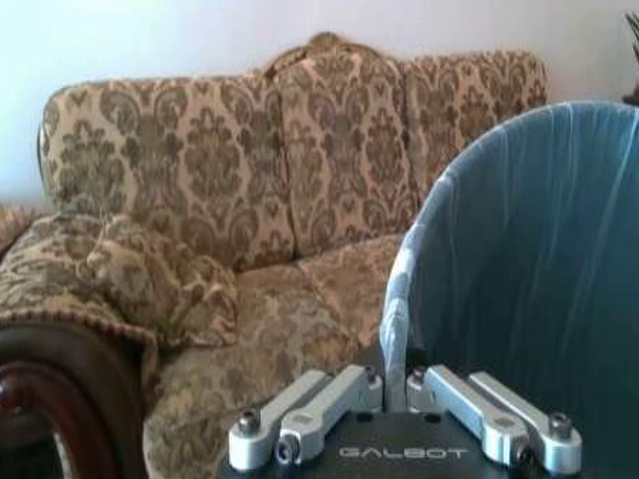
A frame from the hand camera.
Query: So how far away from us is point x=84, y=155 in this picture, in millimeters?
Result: 1498 mm
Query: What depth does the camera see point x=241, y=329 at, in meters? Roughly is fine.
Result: 1.30 m
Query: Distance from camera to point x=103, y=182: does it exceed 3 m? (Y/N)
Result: N
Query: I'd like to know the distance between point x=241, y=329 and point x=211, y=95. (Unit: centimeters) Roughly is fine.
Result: 66 cm
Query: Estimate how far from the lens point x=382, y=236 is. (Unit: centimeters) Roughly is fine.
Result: 183 cm
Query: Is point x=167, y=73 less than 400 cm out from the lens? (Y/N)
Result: Y
